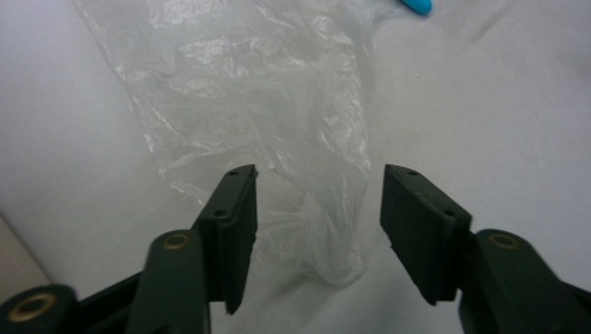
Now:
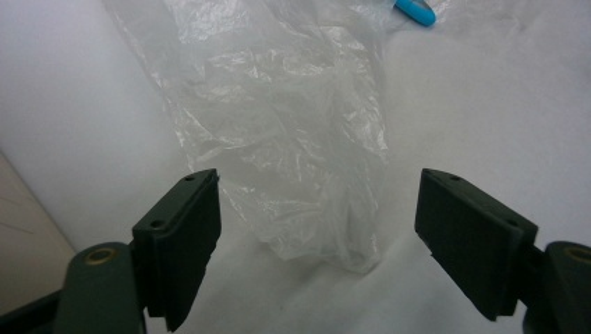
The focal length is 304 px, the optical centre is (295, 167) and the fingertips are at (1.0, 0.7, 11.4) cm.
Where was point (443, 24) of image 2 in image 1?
[438, 13]
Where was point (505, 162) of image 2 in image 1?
[494, 166]
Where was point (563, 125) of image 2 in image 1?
[555, 128]
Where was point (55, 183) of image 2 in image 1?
[11, 182]
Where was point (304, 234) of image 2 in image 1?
[283, 244]
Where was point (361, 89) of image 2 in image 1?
[345, 91]
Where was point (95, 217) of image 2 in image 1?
[58, 221]
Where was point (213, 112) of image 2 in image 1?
[189, 108]
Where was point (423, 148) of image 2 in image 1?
[409, 149]
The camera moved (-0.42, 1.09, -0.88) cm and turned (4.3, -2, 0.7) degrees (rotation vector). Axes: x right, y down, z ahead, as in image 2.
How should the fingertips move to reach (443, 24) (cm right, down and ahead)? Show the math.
Match in image 1: (438, 13)
Lens distortion: small
Without the rotation = (438, 13) rotated by (-4.3, 2, -0.7) degrees = (444, 37)
Parallax in y = 37 - 24 = 13 px
Pixels from centre = 37 - 167 = -130 px
Depth = (focal length · move down - pixels from centre · move ahead) / parallax = (304 · 1.09 - (-130) · (-0.88)) / 13 = (331.36 - 114.4) / 13 = 216.96 / 13 = 16.7 cm
Right of the camera ≈ 8.3 cm
Down from the camera ≈ -8.0 cm
Offset = (right, down, depth) - fingertips = (8.3, -8.0, 16.7) - (1.0, 0.7, 11.4) = (7.3, -8.7, 5.3) cm
Would closing now pinch that exact spot? no
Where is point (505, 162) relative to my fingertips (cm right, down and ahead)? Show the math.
Match in image 1: (494, 166)
Lens distortion: small
Without the rotation = (494, 166) rotated by (-4.3, 2, -0.7) degrees = (510, 187)
Parallax in y = 187 - 162 = 25 px
Pixels from centre = 187 - 167 = 20 px
Depth = (focal length · move down - pixels from centre · move ahead) / parallax = (304 · 1.09 - 20 · (-0.88)) / 25 = (331.36 - (-17.6)) / 25 = 348.96 / 25 = 14.0 cm
Right of the camera = (x - centre x) · depth / focal length = (505 - 295) · 14.0 / 304 = 9.7 cm
Down from the camera = (y - centre y) · depth / focal length = (162 - 167) · 14.0 / 304 = -0.2 cm
Offset = (right, down, depth) - fingertips = (9.7, -0.2, 14.0) - (1.0, 0.7, 11.4) = (8.7, -0.9, 2.6) cm
Would closing now pinch that exact spot? no
